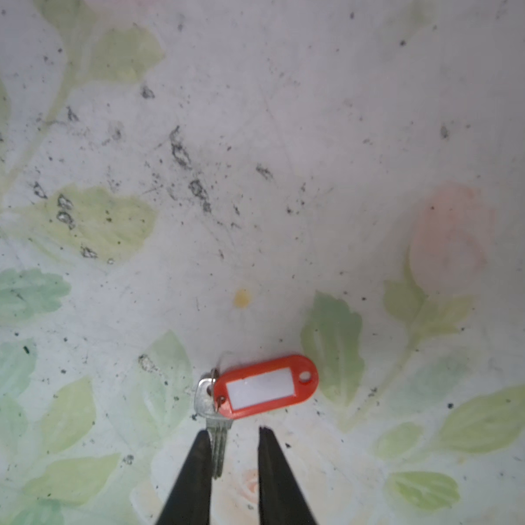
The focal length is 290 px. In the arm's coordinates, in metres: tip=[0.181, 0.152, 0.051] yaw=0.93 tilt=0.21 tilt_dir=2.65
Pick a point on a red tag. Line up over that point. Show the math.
Red tag: pixel (270, 385)
Where the gripper would land: (233, 373)
Error right in the picture ≈ 0.016 m
Error up in the picture ≈ -0.005 m
Picture right, in the arm's axes = (cos(yaw), sin(yaw)) = (cos(0.93), sin(0.93)) = (0.598, 0.802)
Picture up, in the arm's axes = (-sin(yaw), cos(yaw)) = (-0.802, 0.598)
Move = error right · picture right + error up · picture up = 0.016 · (0.598, 0.802) + (-0.005) · (-0.802, 0.598) = (0.014, 0.010) m
New position = tip + move = (0.181, 0.152) + (0.014, 0.010) = (0.195, 0.162) m
Distance to move = √(0.014² + 0.010²) = 0.017 m
Lined up before moving (within 0.02 m)? 0.017 < 0.02, so yes
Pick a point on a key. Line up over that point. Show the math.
Key: pixel (218, 423)
Where the gripper would land: (233, 373)
Error right in the picture ≈ -0.007 m
Error up in the picture ≈ -0.025 m
Picture right, in the arm's axes = (cos(yaw), sin(yaw)) = (cos(0.93), sin(0.93)) = (0.598, 0.802)
Picture up, in the arm's axes = (-sin(yaw), cos(yaw)) = (-0.802, 0.598)
Move = error right · picture right + error up · picture up = -0.007 · (0.598, 0.802) + (-0.025) · (-0.802, 0.598) = (0.016, -0.021) m
New position = tip + move = (0.181, 0.152) + (0.016, -0.021) = (0.197, 0.131) m
Distance to move = √(0.016² + (-0.021)²) = 0.026 m
Lined up before moving (within 0.02 m)? 0.026 ≥ 0.02, so no
